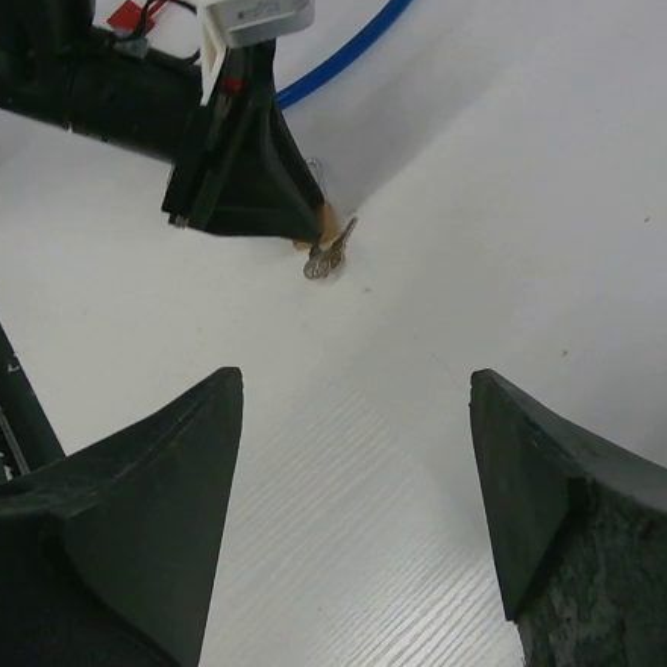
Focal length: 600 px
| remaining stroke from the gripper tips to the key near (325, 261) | 204 millimeters |
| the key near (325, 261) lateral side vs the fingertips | Left |
